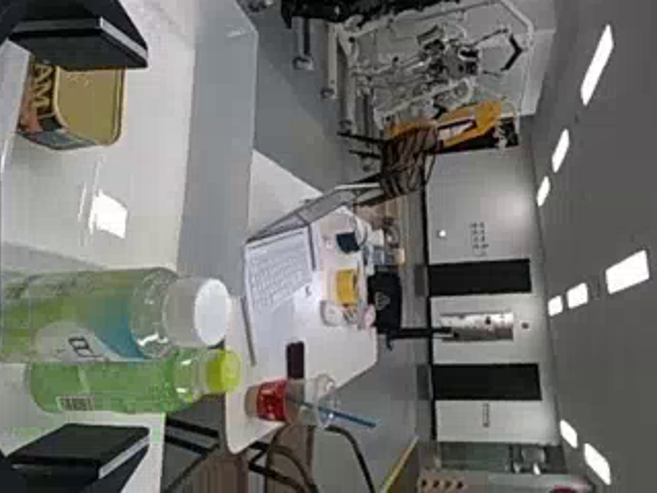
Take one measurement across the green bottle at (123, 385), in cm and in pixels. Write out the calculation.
Real span ≈ 15.4 cm
Opposite edges: (33, 395), (239, 374)
Span in pixels = √((239 − 33)² + (395 − 374)²) = 207 px
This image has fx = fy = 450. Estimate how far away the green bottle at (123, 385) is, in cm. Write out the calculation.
Distance from the camera = focal length × real span / span in pixels = 450 × 15.4 / 207 = 33.5 cm
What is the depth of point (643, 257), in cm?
411.2
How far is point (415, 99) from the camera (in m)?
5.020
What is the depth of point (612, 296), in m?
4.995
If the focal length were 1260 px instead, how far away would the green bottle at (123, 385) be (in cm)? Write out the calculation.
Distance from the camera = focal length × real span / span in pixels = 1260 × 15.4 / 207 = 93.7 cm
